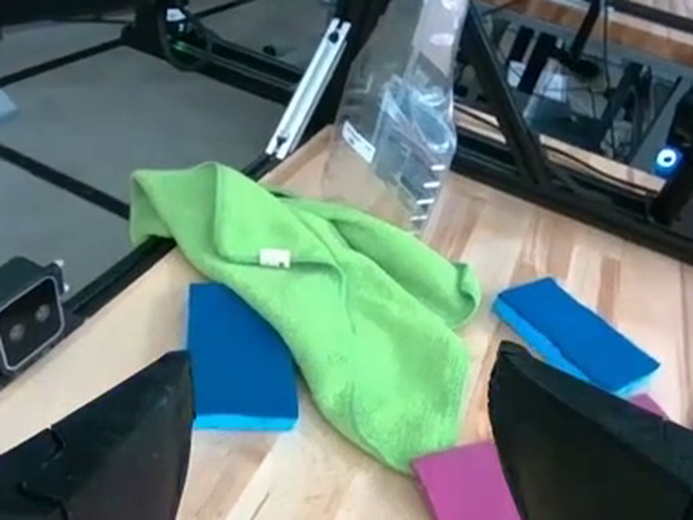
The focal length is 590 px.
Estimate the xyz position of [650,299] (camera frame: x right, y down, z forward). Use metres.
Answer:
(0.256, 0.034, 0.524)

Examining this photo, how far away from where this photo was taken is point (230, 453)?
30.8 cm

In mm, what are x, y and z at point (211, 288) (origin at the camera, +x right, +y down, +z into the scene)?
(-88, 19, 382)

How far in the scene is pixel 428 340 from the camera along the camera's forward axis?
389mm

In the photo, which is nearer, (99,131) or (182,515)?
(182,515)

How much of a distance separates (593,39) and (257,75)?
1036 millimetres

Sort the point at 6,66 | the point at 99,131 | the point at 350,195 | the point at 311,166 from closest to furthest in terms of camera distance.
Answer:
the point at 350,195 → the point at 311,166 → the point at 99,131 → the point at 6,66

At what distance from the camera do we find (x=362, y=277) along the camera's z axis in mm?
422

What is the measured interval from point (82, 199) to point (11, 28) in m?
1.375

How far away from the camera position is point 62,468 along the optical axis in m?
0.061

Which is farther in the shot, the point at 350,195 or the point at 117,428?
the point at 350,195

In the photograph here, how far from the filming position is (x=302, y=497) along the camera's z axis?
29.9 cm

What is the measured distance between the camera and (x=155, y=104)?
2.348 metres

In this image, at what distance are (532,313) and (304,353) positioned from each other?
0.185m

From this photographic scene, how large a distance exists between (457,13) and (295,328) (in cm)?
22.3

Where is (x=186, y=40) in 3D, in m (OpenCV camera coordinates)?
(-0.192, -0.261, 0.703)

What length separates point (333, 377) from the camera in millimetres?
346

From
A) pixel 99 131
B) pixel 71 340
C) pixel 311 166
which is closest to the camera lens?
pixel 71 340

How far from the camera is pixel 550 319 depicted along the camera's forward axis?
0.442 m

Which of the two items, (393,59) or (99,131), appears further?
(99,131)

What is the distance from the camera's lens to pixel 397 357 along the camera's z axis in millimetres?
380

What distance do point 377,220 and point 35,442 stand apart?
1.256ft

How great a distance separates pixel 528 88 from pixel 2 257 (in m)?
2.382
